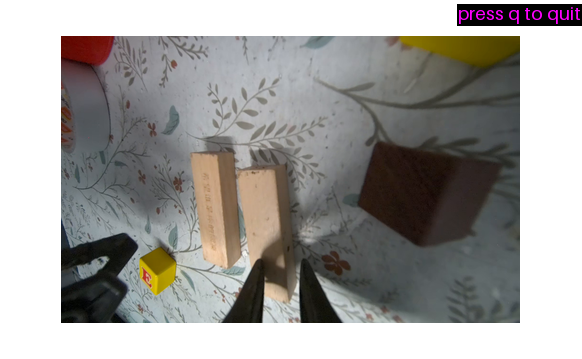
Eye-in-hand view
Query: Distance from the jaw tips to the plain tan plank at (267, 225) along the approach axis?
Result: About 0.6 cm.
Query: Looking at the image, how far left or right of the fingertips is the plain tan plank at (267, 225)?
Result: 0.7 cm left.
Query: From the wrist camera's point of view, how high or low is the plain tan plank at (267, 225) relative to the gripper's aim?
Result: 2.6 cm up.
